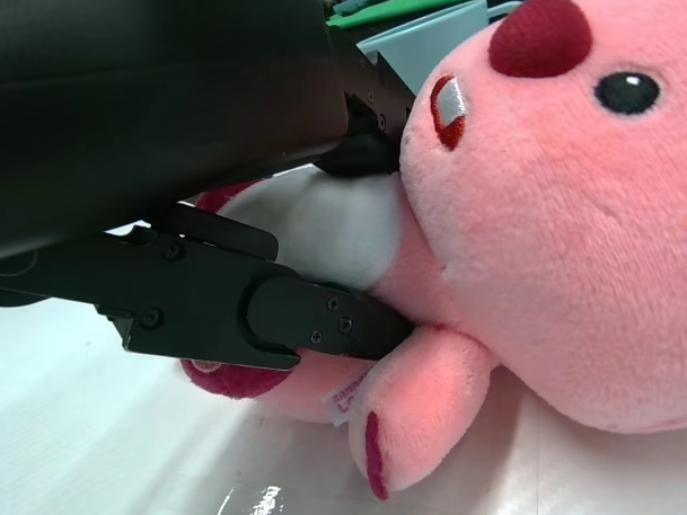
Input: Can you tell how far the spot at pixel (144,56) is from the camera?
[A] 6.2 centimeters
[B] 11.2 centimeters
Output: [A] 6.2 centimeters
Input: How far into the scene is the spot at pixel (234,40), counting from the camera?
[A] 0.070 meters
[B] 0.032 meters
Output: [A] 0.070 meters
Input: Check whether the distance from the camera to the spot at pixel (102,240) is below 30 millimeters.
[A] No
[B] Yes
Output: [A] No
